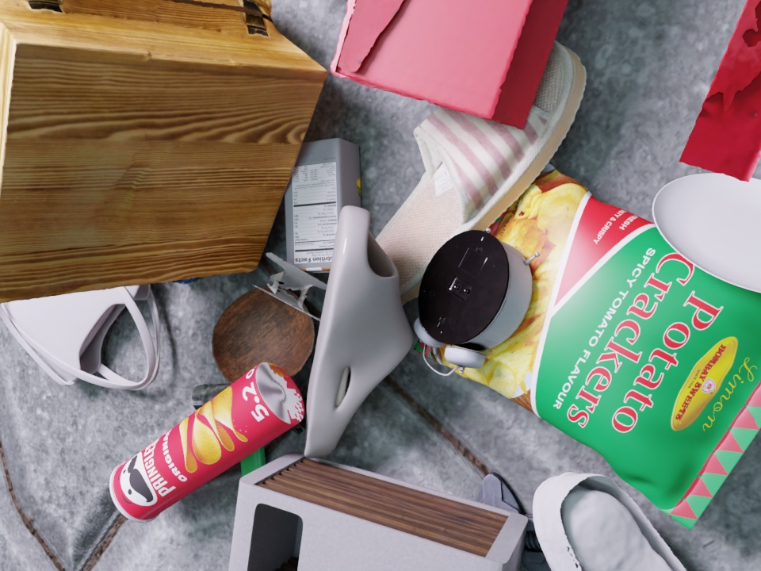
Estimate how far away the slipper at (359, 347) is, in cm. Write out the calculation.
Edges: (365, 209), (321, 457)
Physical span across the line of sight ≈ 22.4 cm
Span in pixels = sqrt((365 - 321)^2 + (457 - 209)^2) = 252 px
Focal length ≈ 730 px
Depth = focal length * physical span / span in pixels = 730 * 22.4 / 252 = 64.9 cm
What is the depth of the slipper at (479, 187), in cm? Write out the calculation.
Edges: (576, 54), (383, 249)
Physical span across the line of sight ≈ 23.9 cm
Span in pixels = sqrt((576 - 383)^2 + (249 - 54)^2) = 274 px
Depth = focal length * physical span / span in pixels = 730 * 23.9 / 274 = 63.7 cm
